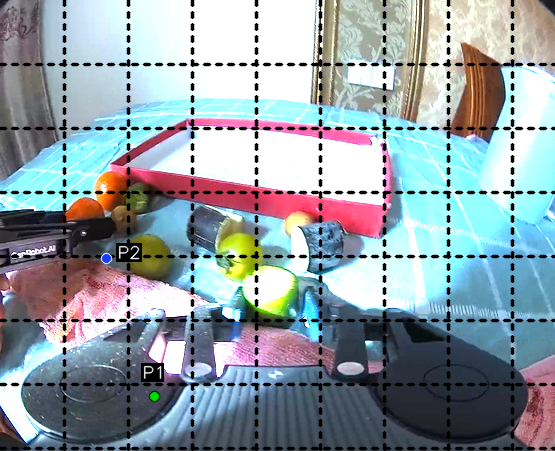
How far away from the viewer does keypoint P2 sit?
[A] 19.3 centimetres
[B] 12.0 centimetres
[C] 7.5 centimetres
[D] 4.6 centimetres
A
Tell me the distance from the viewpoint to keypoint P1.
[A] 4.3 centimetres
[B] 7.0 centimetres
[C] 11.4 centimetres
A
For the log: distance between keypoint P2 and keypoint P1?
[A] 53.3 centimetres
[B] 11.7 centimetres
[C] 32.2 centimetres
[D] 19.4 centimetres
D
